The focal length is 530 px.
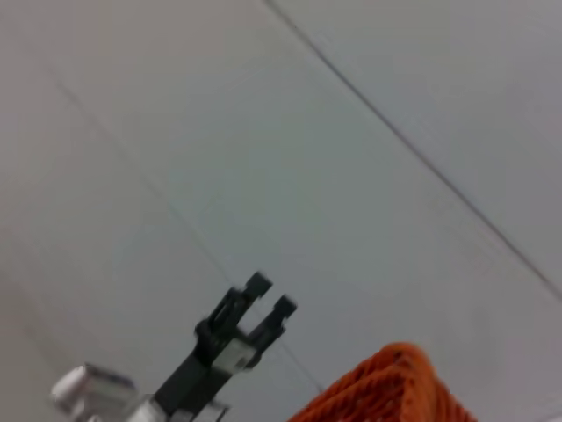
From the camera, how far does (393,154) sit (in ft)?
1.701

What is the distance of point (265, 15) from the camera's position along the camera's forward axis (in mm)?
543

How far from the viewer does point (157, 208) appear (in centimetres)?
64.9

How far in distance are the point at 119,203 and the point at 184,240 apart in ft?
0.334

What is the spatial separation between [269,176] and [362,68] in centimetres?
15.0

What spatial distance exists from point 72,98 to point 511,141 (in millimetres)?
508

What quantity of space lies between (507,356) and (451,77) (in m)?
0.268

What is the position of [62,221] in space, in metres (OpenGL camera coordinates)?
(-0.299, -0.013, -0.715)

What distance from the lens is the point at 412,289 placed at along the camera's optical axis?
54.0 cm

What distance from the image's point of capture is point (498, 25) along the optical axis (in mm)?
457

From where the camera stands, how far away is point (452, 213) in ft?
1.666

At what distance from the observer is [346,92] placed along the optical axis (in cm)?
52.5

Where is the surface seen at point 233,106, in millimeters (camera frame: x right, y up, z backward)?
(-59, 115, -580)

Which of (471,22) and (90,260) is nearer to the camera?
(471,22)

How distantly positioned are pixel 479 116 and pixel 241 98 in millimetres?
245

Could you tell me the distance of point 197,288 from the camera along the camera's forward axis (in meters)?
0.649

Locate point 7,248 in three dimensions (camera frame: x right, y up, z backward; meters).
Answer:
(-0.400, -0.052, -0.769)

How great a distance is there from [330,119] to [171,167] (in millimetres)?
206

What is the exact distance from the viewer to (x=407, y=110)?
0.502 metres

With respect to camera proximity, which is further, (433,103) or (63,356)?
(63,356)
